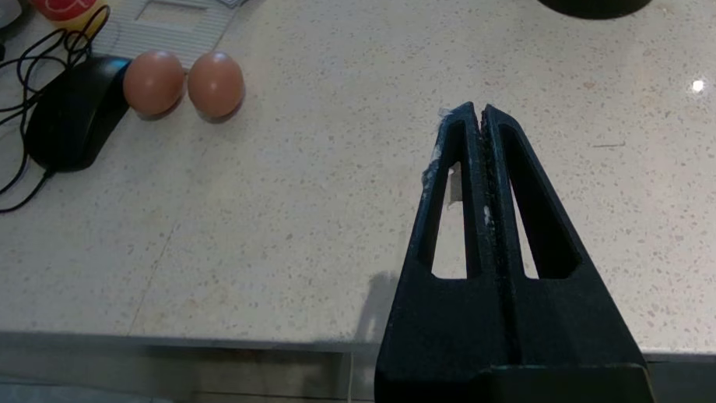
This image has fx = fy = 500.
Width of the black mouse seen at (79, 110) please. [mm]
71 mm
